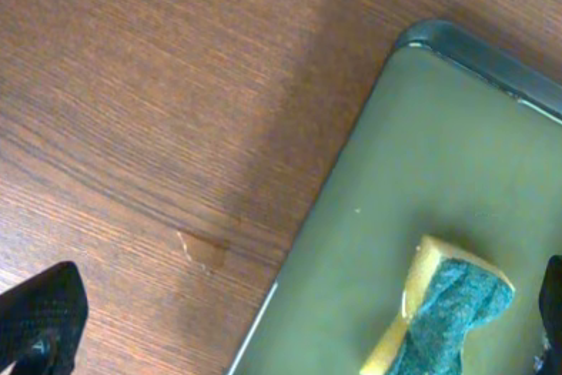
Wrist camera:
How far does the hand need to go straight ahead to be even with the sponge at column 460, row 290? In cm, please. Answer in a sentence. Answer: Measured along the approach axis, the fingertips are short of the sponge at column 460, row 290 by 11.8 cm.
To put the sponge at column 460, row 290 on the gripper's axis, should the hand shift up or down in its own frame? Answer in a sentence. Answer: For pointing at the sponge at column 460, row 290, the required vertical shift in the tool frame is down.
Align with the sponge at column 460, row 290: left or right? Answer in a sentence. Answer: Relative to the end effector, the sponge at column 460, row 290 falls on the right.
